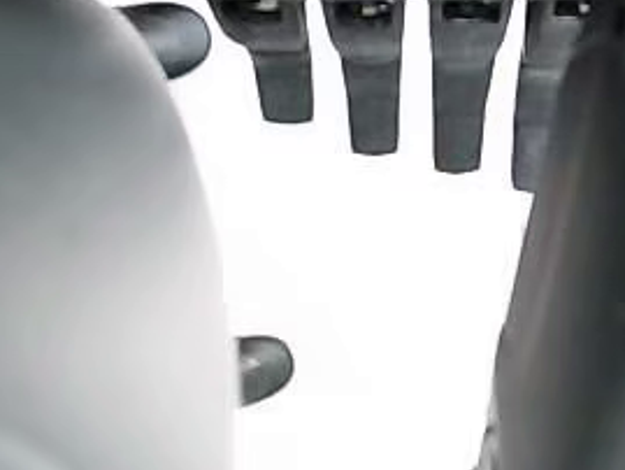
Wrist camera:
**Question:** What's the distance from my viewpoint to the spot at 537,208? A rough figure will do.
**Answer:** I'd estimate 7 cm.

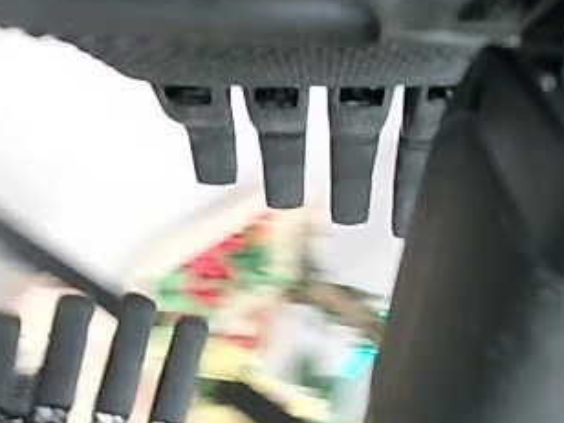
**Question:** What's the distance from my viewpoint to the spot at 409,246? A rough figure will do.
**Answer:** I'd estimate 7 cm.

